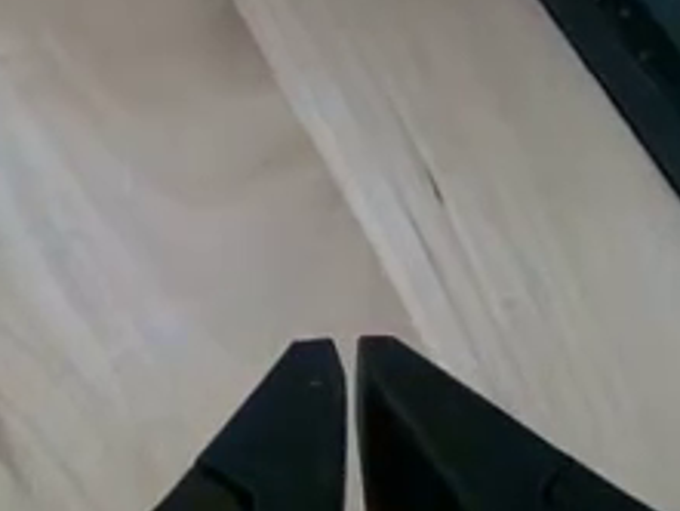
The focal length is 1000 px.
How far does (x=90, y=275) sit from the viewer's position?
0.553 feet

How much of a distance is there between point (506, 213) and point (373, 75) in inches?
1.29

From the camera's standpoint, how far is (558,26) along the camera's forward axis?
0.555 ft

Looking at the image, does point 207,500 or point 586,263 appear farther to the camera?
point 586,263

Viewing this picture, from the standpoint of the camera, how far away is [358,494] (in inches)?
6.05

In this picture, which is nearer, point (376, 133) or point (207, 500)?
point (207, 500)

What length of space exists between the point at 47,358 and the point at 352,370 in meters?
0.05

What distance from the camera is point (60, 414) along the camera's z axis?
0.537 feet

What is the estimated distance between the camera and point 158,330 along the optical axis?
16.5 centimetres

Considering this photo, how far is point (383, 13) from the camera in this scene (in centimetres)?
17.3

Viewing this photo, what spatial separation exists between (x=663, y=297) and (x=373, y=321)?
1.72 inches

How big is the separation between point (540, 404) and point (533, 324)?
0.01 m

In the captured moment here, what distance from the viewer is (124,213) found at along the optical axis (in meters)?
0.17

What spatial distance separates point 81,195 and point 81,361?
29mm

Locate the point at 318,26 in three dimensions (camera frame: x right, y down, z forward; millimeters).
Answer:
(-4, -40, 174)

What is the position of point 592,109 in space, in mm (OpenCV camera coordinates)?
(40, -24, 164)

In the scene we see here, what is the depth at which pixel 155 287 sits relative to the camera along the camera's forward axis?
167 millimetres

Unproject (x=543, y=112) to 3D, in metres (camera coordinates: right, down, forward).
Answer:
(0.033, -0.024, 0.165)

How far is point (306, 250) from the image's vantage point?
0.541 ft

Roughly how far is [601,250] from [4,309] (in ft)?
0.33

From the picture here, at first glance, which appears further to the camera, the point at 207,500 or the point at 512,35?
the point at 512,35
